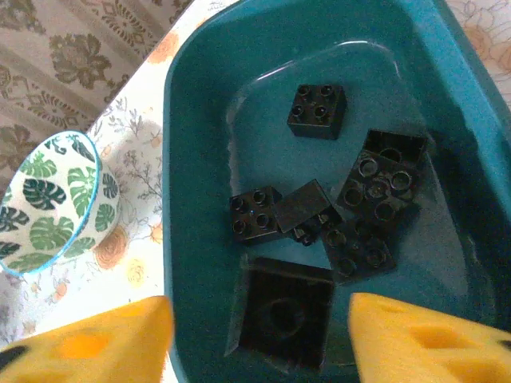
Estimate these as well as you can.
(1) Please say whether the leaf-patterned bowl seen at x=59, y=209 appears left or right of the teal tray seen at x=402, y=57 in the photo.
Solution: Left.
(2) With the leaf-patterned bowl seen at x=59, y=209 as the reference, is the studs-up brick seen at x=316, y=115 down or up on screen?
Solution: Up.
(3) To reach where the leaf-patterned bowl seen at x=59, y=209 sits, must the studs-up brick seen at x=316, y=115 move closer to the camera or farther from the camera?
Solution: Farther.
